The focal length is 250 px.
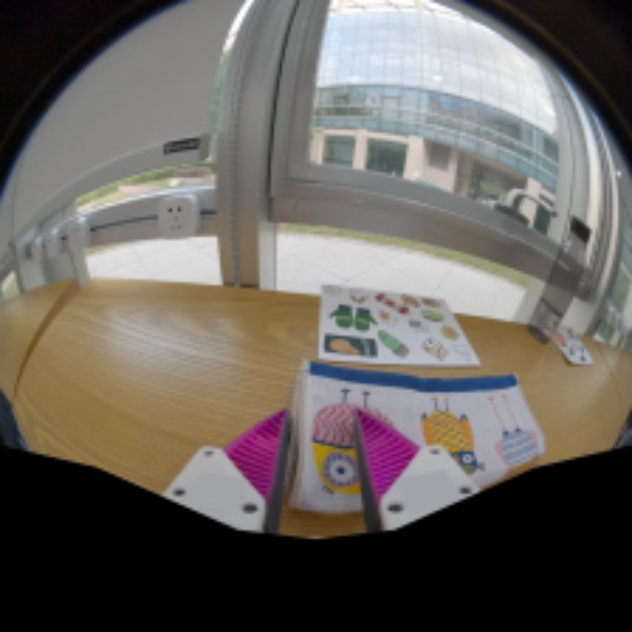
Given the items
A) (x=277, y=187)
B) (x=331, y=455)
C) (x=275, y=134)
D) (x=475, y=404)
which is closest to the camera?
(x=331, y=455)

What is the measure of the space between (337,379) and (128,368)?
233mm

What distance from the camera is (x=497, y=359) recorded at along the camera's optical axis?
0.908ft

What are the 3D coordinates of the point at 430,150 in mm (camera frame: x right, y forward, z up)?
(188, 307, 272)

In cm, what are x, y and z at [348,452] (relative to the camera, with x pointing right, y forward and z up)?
(2.4, 16.5, -10.4)

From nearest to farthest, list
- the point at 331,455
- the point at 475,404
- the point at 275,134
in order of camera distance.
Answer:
the point at 331,455 < the point at 475,404 < the point at 275,134

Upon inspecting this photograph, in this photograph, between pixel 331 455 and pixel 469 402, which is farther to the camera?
pixel 469 402

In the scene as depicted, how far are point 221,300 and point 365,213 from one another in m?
0.249

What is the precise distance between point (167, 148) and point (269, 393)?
0.315 metres

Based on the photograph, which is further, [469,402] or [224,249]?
[224,249]

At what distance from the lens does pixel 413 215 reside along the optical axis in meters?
0.340

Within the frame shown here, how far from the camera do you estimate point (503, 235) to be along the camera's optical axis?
326 millimetres

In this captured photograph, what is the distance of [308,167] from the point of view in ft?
1.046

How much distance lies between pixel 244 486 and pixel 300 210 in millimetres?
360

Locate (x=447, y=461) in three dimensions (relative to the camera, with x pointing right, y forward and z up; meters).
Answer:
(0.056, 0.080, -0.062)

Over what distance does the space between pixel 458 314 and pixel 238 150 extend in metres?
0.402

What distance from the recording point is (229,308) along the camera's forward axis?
0.317 m

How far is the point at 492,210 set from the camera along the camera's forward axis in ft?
1.075

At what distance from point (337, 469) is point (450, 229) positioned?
0.383 m

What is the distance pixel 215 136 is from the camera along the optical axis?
22.7 centimetres

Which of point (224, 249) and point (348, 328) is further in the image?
point (224, 249)

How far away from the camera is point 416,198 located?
33.5 cm

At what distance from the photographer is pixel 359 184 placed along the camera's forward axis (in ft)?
1.088
